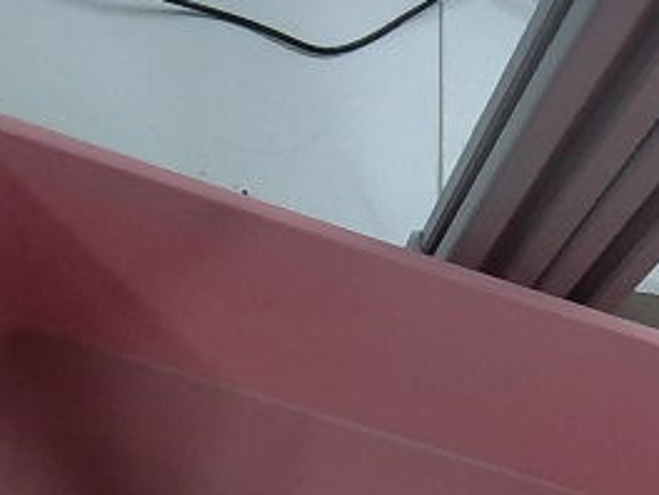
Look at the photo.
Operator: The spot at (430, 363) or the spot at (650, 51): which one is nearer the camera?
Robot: The spot at (650, 51).
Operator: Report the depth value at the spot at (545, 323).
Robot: 292 mm.
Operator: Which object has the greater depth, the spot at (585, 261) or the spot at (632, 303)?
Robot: The spot at (632, 303).
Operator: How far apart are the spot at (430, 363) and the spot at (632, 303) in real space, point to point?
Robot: 112 mm.
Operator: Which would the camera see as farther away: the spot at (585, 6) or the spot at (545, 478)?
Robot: The spot at (545, 478).
